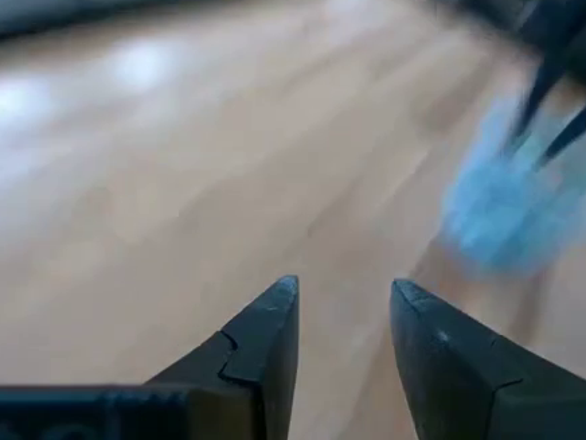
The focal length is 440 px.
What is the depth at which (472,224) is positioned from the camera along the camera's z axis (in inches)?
11.09

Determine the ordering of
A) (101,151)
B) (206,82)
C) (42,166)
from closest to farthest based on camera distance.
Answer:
(42,166) < (101,151) < (206,82)

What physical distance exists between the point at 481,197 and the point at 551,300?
4.98 inches

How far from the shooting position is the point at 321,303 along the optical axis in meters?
0.269

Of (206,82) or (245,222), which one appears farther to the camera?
(206,82)

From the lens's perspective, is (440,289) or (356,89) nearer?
(440,289)

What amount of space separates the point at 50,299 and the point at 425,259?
0.243 metres

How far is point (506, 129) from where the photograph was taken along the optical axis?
0.309 meters

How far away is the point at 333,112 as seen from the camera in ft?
1.393

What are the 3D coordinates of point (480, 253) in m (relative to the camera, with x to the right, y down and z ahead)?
(0.128, 0.023, 0.290)

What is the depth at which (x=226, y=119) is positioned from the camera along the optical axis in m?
0.367

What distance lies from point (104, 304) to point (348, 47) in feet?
1.421

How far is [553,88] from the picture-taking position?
10.35 inches

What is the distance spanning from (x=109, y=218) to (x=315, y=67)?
11.65 inches

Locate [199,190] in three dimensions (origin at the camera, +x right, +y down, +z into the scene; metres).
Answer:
(-0.064, -0.020, 0.304)

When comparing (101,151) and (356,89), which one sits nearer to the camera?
(101,151)

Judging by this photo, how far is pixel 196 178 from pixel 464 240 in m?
0.191

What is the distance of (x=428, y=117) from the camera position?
474mm

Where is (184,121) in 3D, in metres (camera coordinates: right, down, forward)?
(-0.085, -0.078, 0.350)

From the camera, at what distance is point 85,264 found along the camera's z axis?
0.242 metres

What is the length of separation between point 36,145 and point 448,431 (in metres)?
0.302

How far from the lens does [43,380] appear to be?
0.649ft

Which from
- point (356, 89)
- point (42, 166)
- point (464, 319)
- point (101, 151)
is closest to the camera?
point (464, 319)
